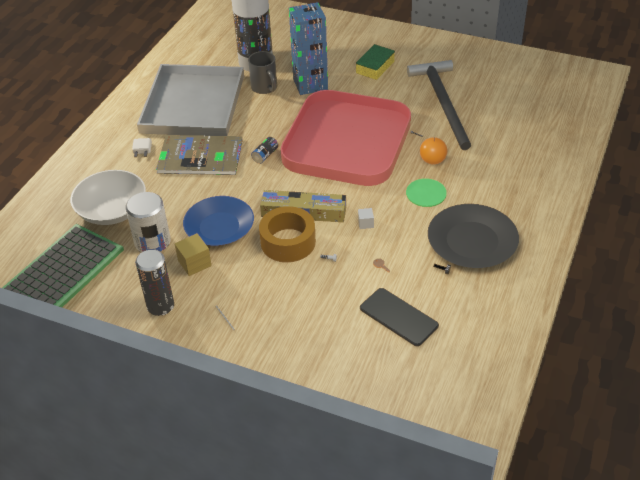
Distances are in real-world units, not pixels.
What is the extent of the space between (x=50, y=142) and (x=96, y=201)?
52.92 inches

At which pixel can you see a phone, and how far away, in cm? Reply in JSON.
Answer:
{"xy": [399, 316], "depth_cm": 171.3}

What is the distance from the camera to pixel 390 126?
2118 mm

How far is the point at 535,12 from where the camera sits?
3686mm

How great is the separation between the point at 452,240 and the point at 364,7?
2.128 metres

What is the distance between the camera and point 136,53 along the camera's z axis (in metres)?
3.573

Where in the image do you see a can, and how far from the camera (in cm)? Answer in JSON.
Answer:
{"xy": [155, 282], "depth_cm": 167.2}

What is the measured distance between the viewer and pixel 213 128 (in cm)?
210.0

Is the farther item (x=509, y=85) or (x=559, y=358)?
(x=559, y=358)

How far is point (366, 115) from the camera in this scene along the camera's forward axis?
2.149 meters

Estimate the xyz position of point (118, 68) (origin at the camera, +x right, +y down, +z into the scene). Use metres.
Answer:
(-0.770, -0.655, 3.506)

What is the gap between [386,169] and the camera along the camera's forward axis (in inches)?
77.61

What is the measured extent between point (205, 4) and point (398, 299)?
46.62 inches

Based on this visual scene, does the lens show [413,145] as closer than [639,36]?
Yes

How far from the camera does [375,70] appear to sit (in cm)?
223.3

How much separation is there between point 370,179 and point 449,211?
0.189 metres

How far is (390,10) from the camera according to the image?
373.2 centimetres

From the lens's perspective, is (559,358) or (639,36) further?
(639,36)

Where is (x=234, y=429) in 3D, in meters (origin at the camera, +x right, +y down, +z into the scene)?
(-0.095, 0.210, 1.019)
